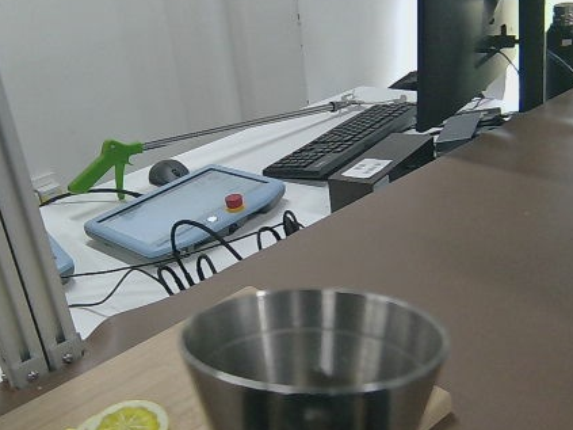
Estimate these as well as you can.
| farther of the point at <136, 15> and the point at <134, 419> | point at <136, 15> |
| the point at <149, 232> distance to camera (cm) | 101 |
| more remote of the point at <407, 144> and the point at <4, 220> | point at <407, 144> |
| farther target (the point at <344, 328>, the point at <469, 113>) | point at <469, 113> |
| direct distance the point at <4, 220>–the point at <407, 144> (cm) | 76 |
